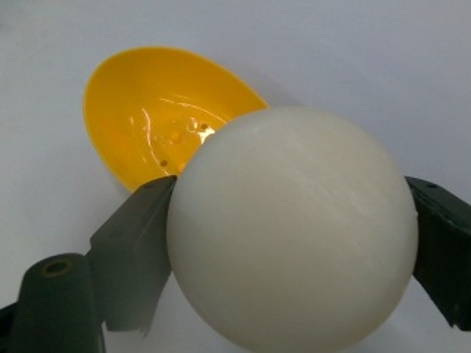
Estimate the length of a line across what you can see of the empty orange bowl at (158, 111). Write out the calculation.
Real size ≈ 7.5 cm
Edge pixels: (97, 151), (212, 62)
Size in the image = √((212 - 97)² + (151 - 62)²) = 145 px
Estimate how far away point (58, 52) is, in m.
0.257
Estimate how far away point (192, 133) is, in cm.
18.8
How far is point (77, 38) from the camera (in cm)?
26.0
